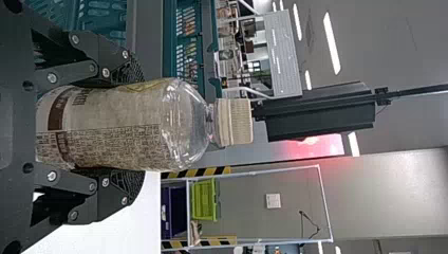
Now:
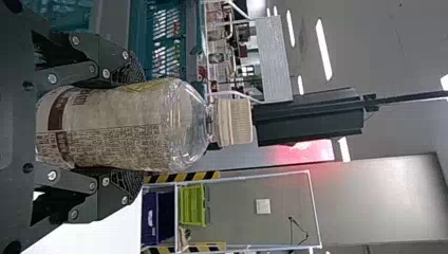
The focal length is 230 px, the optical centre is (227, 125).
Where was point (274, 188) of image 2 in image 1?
[284, 183]
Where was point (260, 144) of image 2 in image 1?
[270, 139]
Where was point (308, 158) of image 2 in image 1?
[317, 152]
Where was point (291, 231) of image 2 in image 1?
[301, 225]
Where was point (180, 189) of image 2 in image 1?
[191, 185]
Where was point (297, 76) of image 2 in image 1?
[304, 71]
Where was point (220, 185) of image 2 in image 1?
[230, 180]
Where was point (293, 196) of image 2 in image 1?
[303, 190]
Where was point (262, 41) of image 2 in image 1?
[270, 37]
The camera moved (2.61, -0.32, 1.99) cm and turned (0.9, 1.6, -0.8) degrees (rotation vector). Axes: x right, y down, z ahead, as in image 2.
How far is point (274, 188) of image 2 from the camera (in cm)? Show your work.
In image 1: (284, 183)
Lens distortion: small
With the camera's turn undone = (284, 183) rotated by (-0.9, -1.6, 0.8) degrees = (277, 187)
Parallax in x = 277 - 274 = 3 px, too small to triangulate
Depth: about 212.3 cm
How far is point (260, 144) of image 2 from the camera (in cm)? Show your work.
In image 1: (270, 139)
Lens distortion: small
With the camera's turn undone = (270, 139) rotated by (-0.9, -1.6, 0.8) degrees = (263, 143)
Parallax in x = 263 - 260 = 3 px, too small to triangulate
Depth: about 161.4 cm
